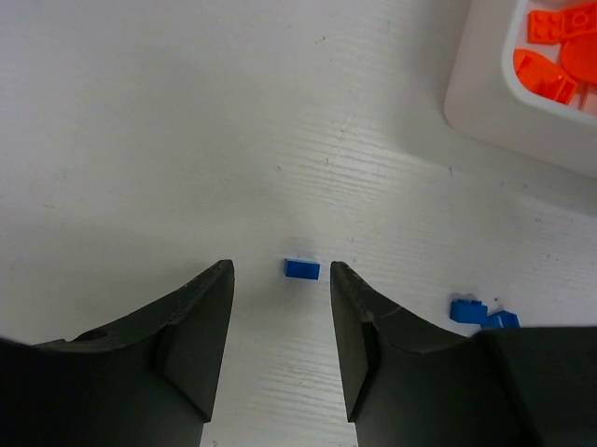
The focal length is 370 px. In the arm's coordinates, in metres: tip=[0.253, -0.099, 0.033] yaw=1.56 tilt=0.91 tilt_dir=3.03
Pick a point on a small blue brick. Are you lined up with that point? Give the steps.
Small blue brick: pixel (295, 269)
Spot straight below the gripper: (281, 263)
Offset right in the image ≈ 0.006 m
Offset up in the image ≈ -0.003 m
Image right, in the arm's axes = (cos(yaw), sin(yaw)) = (cos(1.56), sin(1.56)) = (0.011, 1.000)
Image up, in the arm's axes = (-sin(yaw), cos(yaw)) = (-1.000, 0.011)
Move = offset right × image right + offset up × image up = 0.006 × (0.011, 1.000) + (-0.003) × (-1.000, 0.011) = (0.003, 0.006) m
Goal = tip + move = (0.253, -0.099) + (0.003, 0.006) = (0.256, -0.093) m
Length of the move = √(0.003² + 0.006²) = 0.007 m
Lined up (within 0.02 m)? 0.007 < 0.02, so yes
